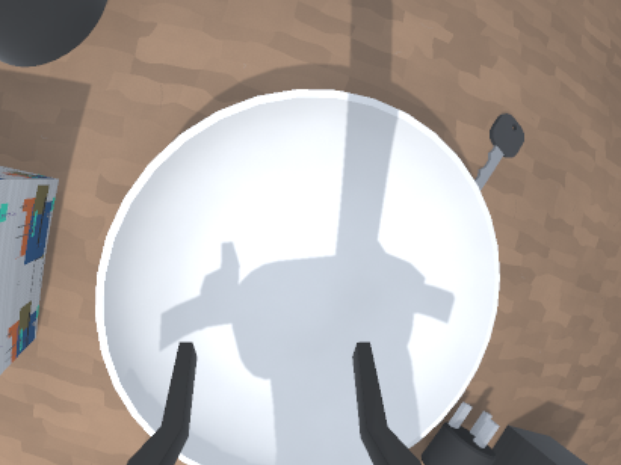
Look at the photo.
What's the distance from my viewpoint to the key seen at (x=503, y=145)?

around 8.5 inches

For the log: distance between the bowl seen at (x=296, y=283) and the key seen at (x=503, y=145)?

around 5.5 inches

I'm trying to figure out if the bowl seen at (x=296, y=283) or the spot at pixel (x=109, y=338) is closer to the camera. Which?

the spot at pixel (x=109, y=338)

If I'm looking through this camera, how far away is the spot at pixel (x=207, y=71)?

around 6.9 inches

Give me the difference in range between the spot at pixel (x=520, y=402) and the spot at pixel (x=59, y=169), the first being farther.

around 3.5 inches

